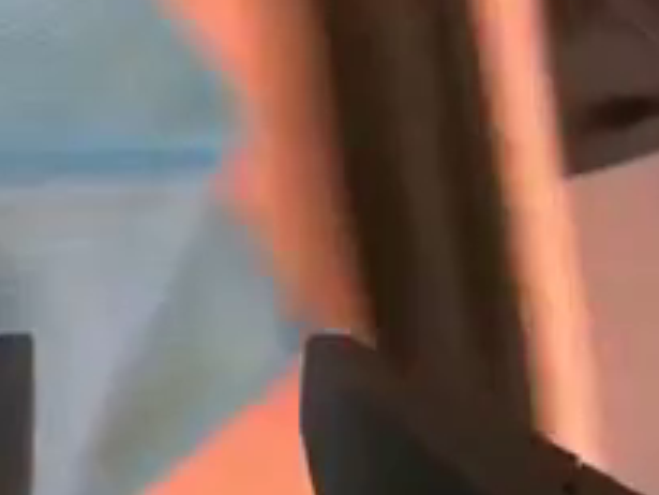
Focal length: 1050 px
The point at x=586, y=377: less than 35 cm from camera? Yes.
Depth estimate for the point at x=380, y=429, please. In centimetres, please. 8.9 cm.
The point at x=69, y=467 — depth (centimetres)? 15.3 cm.
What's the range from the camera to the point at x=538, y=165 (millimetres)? 187 mm.
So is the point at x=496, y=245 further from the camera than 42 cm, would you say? No.
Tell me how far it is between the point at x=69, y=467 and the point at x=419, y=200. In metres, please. 0.068 m.
